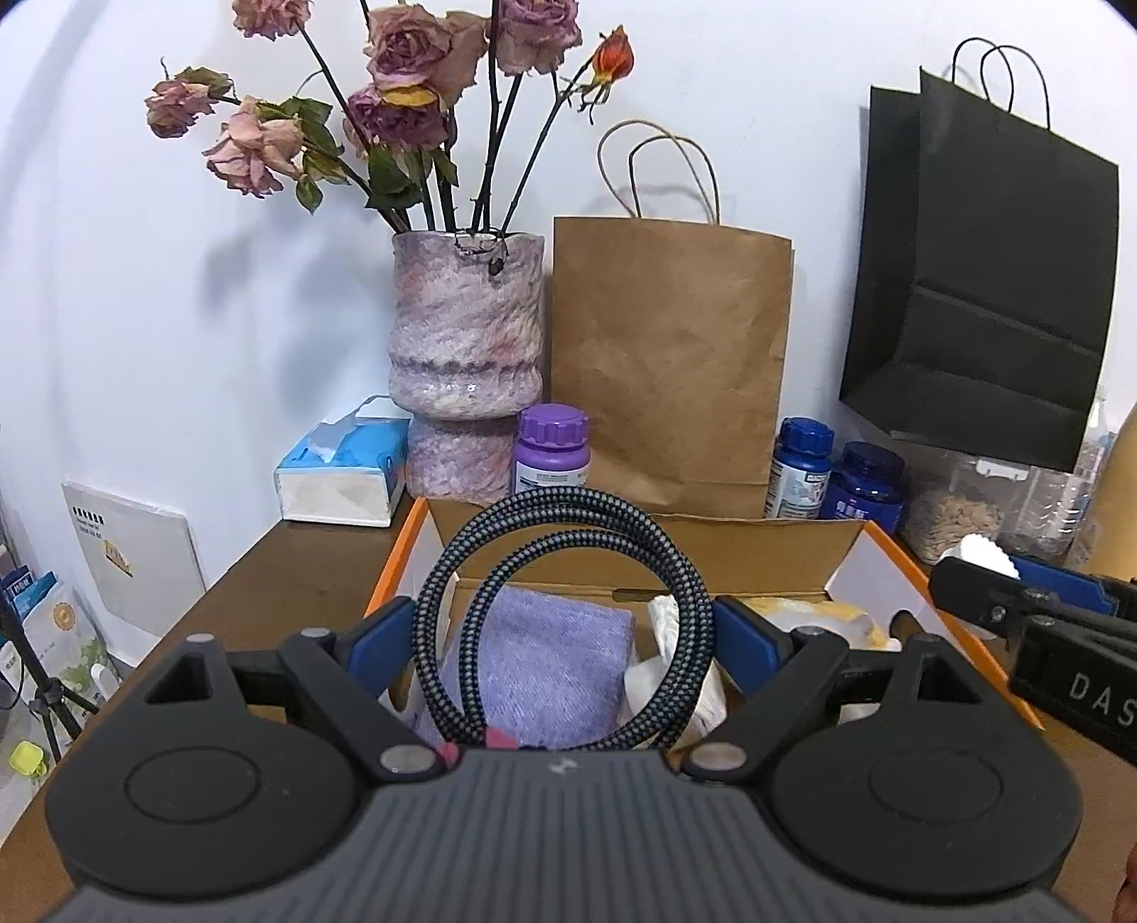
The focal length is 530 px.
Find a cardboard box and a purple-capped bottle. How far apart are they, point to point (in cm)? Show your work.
Cardboard box: at (850, 562), depth ≈ 36.0 cm
Purple-capped bottle: at (551, 456), depth ≈ 41.4 cm
Gap in the image plane ≈ 24.3 cm
Depth gap = 41.4 - 36.0 = 5.4 cm
Distance = √(gap in the image plane² + depth gap²) = √(24.3² + 5.4²) = 24.9 cm
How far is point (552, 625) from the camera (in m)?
0.29
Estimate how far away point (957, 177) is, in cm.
29.3
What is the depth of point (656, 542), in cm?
15.0
